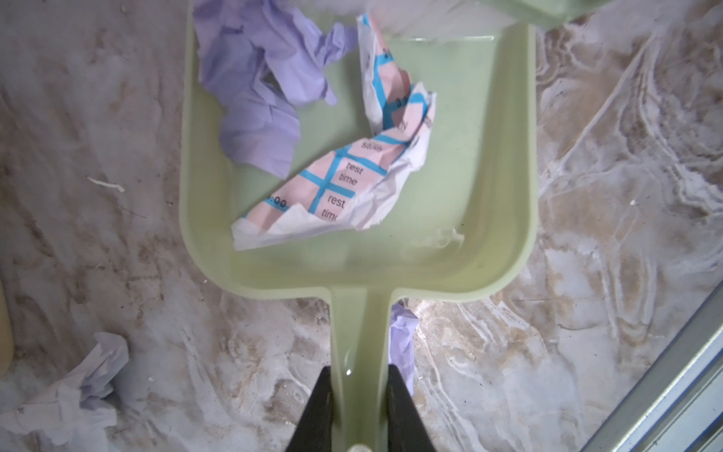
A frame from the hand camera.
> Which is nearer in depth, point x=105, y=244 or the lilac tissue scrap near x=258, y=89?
the lilac tissue scrap near x=258, y=89
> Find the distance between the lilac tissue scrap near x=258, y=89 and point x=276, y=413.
0.170 m
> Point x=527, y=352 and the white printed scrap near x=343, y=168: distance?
0.140 m
